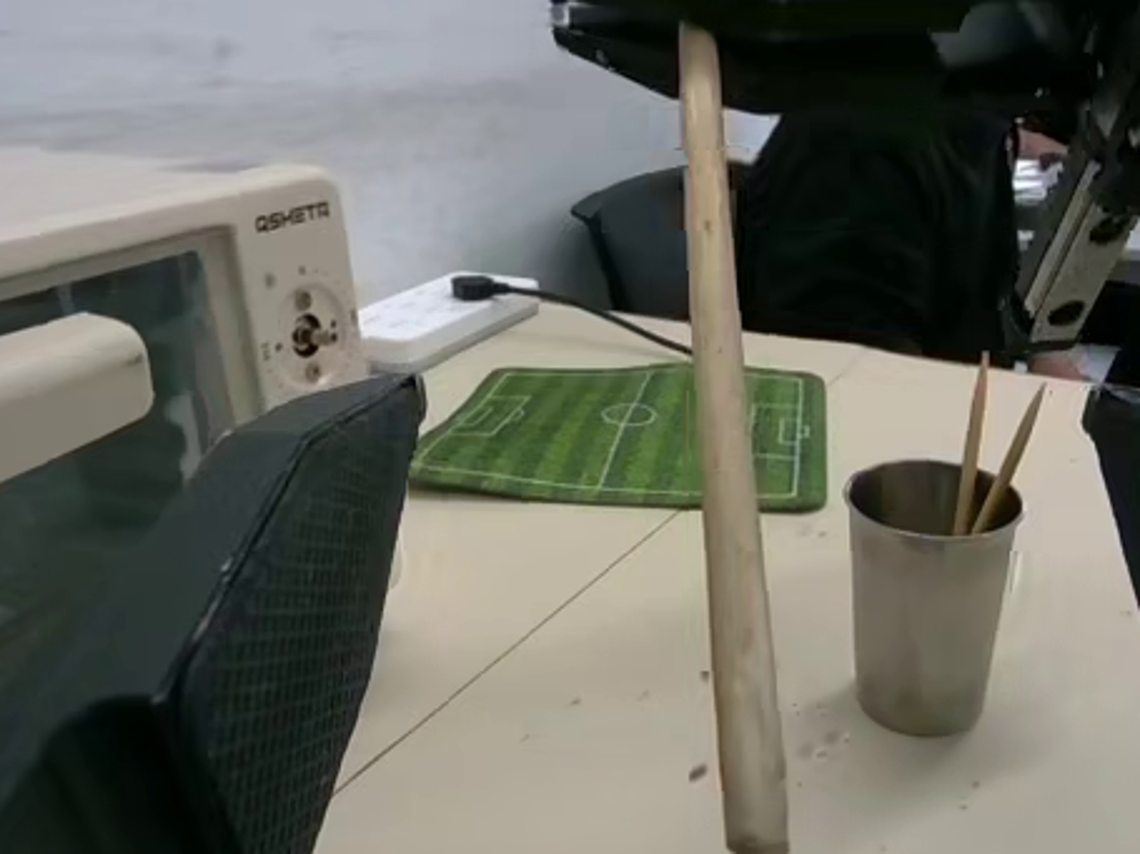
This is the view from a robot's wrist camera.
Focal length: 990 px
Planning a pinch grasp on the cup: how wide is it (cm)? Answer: 5.3 cm
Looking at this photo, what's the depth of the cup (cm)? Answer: 33.0 cm
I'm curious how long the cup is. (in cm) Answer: 9.9 cm
